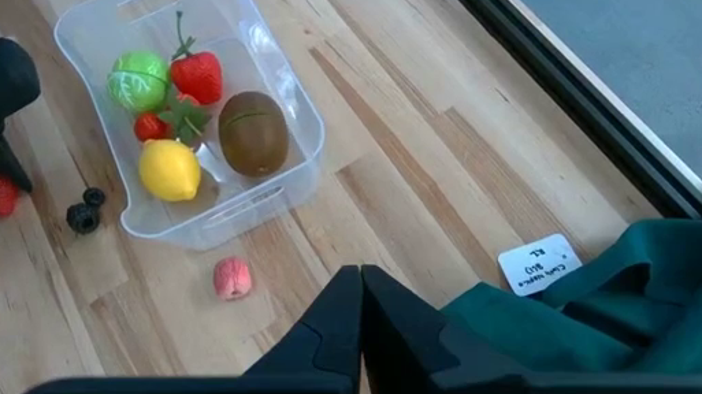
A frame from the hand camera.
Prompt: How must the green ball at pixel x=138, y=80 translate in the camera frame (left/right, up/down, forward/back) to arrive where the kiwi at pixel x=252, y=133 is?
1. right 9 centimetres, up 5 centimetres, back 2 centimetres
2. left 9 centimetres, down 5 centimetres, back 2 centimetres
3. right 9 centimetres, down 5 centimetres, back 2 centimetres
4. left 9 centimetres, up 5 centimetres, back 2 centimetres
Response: 3

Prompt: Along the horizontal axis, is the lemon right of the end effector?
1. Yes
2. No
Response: 2

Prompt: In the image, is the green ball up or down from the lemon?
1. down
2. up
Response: 2

